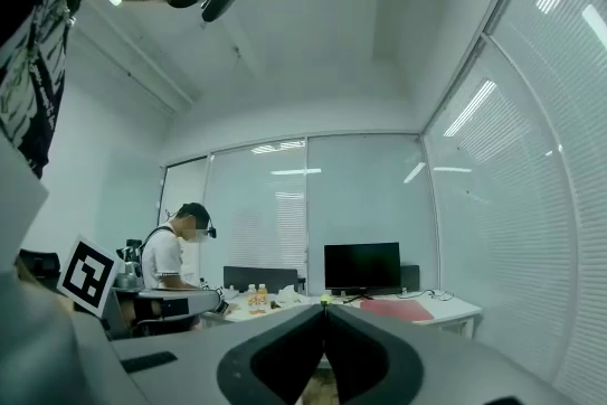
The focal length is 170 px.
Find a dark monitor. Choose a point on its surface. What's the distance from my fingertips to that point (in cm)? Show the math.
Where the fingertips would meet: pixel (311, 304), depth ≈ 10.7 cm
Dark monitor: pixel (353, 266), depth ≈ 135.6 cm
Forward = object depth − fingertip depth = 135.6 − 10.7 = 124.9 cm
Right of the fingertips ≈ 26.5 cm
Down from the fingertips ≈ 29.2 cm
Total distance = √(forward² + right² + down²) = √(124.9² + 26.5² + 29.2²) = 131.0 cm
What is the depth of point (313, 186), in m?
1.683
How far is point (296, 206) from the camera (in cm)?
167.0
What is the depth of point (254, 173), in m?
1.794
